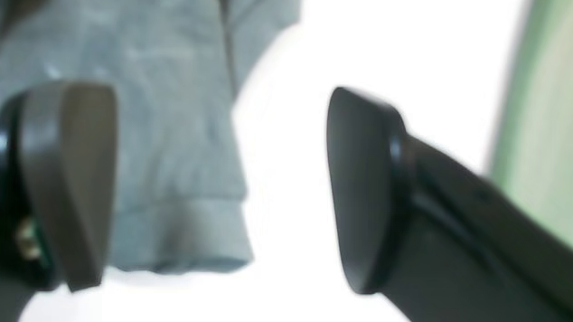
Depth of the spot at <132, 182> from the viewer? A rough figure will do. Roughly 182 mm
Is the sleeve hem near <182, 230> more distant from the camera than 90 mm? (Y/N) Y
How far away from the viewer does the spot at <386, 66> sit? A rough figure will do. Roughly 244 mm
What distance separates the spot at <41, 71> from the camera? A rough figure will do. Roughly 162 mm
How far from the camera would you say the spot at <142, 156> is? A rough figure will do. Roughly 183 mm
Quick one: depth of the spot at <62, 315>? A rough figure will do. Roughly 172 mm
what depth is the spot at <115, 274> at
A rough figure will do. Roughly 181 mm
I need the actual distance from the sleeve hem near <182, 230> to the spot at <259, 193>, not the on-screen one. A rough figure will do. Roughly 39 mm
